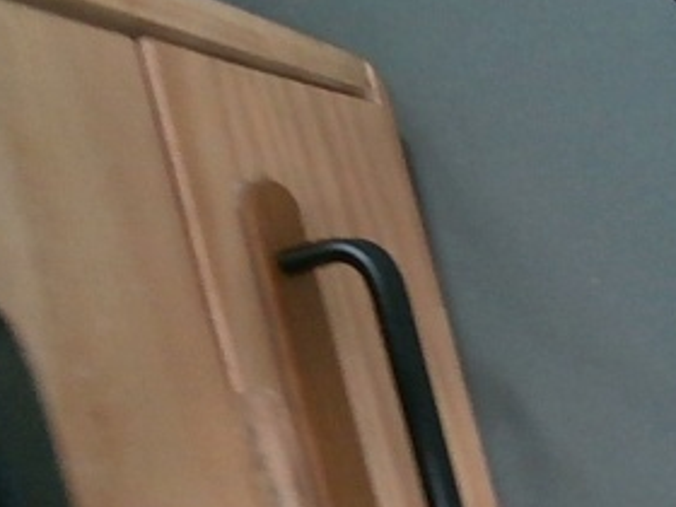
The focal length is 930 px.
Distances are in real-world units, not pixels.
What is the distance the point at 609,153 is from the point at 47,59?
22.7 centimetres

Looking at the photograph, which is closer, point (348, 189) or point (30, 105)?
point (30, 105)

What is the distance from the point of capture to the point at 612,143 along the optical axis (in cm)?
36.1

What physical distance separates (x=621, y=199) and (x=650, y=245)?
0.83 inches

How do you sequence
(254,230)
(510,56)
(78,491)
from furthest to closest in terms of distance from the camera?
(510,56), (254,230), (78,491)

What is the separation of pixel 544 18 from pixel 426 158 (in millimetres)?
72

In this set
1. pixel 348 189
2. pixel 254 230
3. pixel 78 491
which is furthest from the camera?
pixel 348 189

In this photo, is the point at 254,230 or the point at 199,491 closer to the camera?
the point at 199,491

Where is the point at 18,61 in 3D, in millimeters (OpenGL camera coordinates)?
(-64, 38, -199)

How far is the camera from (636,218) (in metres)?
0.358

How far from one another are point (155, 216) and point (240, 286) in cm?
3.3

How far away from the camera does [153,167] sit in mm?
229

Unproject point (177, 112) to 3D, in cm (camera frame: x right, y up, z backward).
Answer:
(-4.0, 3.5, -24.5)

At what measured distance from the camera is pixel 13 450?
12.2 cm

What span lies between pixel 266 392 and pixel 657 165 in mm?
192

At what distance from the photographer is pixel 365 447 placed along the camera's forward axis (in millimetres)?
285

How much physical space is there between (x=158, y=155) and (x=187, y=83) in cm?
2.9

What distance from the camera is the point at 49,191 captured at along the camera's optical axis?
0.638 ft

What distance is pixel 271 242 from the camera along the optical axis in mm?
269

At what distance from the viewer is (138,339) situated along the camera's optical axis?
0.205m

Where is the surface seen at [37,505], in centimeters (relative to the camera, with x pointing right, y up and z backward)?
(-4.0, -3.4, -12.3)

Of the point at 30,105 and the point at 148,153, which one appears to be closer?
the point at 30,105

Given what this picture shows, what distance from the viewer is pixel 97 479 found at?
0.181m
